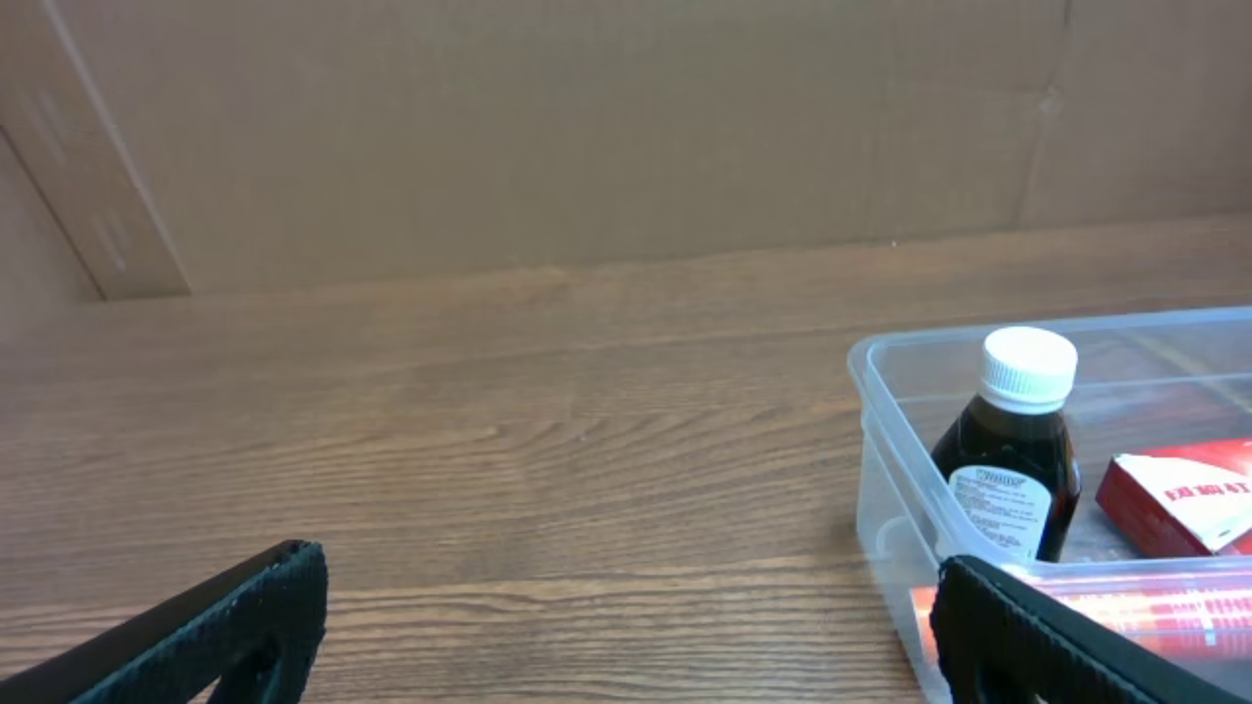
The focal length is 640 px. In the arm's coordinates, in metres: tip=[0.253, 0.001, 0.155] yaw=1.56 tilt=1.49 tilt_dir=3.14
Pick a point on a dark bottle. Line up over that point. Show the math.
Dark bottle: at (1002, 456)
Where the gripper would land: below the image
Gap right in the image: about 0.134 m
Gap up in the image: about 0.118 m
Image right, in the arm's axes = (cos(yaw), sin(yaw)) = (cos(1.56), sin(1.56)) = (0.011, 1.000)
Image up, in the arm's axes = (-sin(yaw), cos(yaw)) = (-1.000, 0.011)
Move = gap right * image right + gap up * image up = 0.134 * (0.011, 1.000) + 0.118 * (-1.000, 0.011) = (-0.117, 0.135) m
Goal = tip + move = (0.253, 0.001) + (-0.117, 0.135) = (0.136, 0.136) m
Length of the move = sqrt((-0.117)^2 + 0.135^2) = 0.179 m
Lined up before the move (within 0.02 m)? 0.179 >= 0.02, so no
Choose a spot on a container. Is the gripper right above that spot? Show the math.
Container: at (1162, 390)
Where the gripper would land: below the image
Gap right in the image: about 0.241 m
Gap up in the image: about 0.180 m
Image right, in the arm's axes = (cos(yaw), sin(yaw)) = (cos(1.56), sin(1.56)) = (0.011, 1.000)
Image up, in the arm's axes = (-sin(yaw), cos(yaw)) = (-1.000, 0.011)
Move = gap right * image right + gap up * image up = 0.241 * (0.011, 1.000) + 0.180 * (-1.000, 0.011) = (-0.177, 0.243) m
Goal = tip + move = (0.253, 0.001) + (-0.177, 0.243) = (0.076, 0.244) m
Length of the move = sqrt((-0.177)^2 + 0.243^2) = 0.301 m
Lined up (within 0.02 m)? 0.301 >= 0.02, so no
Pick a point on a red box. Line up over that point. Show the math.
Red box: at (1176, 489)
Where the gripper would land: below the image
Gap right in the image: about 0.228 m
Gap up in the image: about 0.139 m
Image right, in the arm's axes = (cos(yaw), sin(yaw)) = (cos(1.56), sin(1.56)) = (0.011, 1.000)
Image up, in the arm's axes = (-sin(yaw), cos(yaw)) = (-1.000, 0.011)
Move = gap right * image right + gap up * image up = 0.228 * (0.011, 1.000) + 0.139 * (-1.000, 0.011) = (-0.136, 0.230) m
Goal = tip + move = (0.253, 0.001) + (-0.136, 0.230) = (0.117, 0.231) m
Length of the move = sqrt((-0.136)^2 + 0.230^2) = 0.267 m
Lined up before the move (within 0.02 m)? 0.267 >= 0.02, so no
